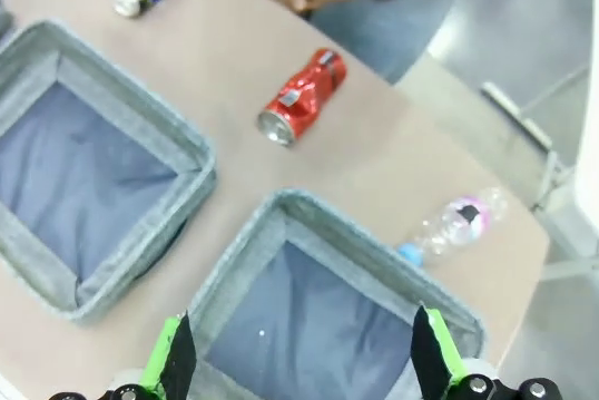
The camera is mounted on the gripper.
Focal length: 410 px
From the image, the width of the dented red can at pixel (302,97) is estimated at 5.5 centimeters.
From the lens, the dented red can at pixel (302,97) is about 45.4 centimeters away.
